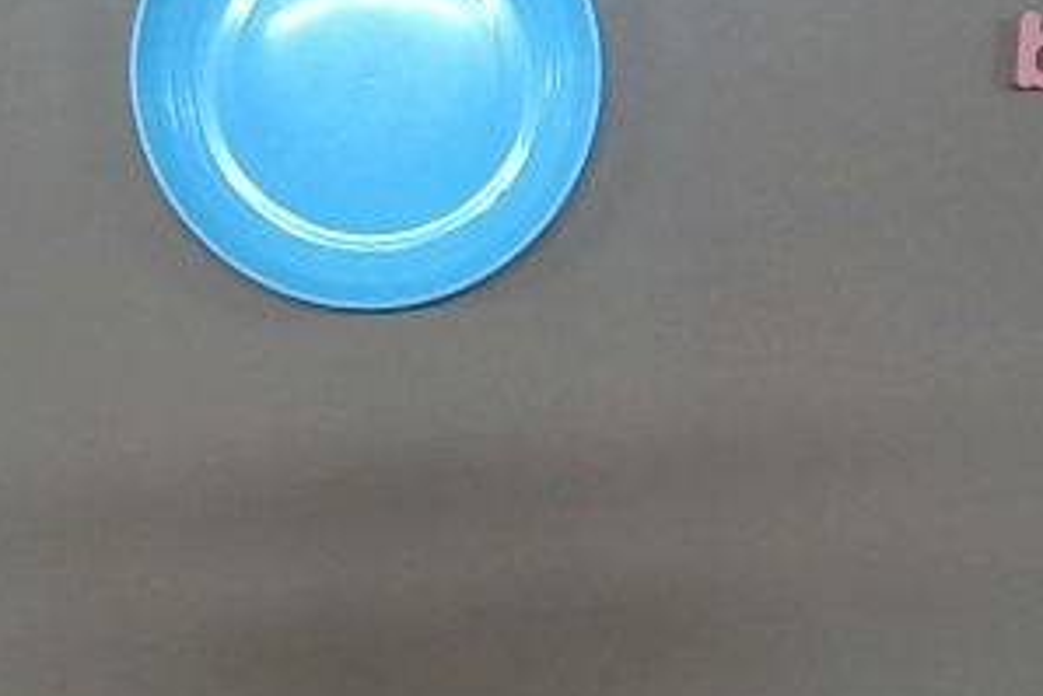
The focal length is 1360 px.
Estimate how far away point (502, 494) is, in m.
0.62
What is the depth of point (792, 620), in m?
0.62
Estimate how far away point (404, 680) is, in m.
0.63
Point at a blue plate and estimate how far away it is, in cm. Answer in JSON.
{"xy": [365, 22], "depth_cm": 58.2}
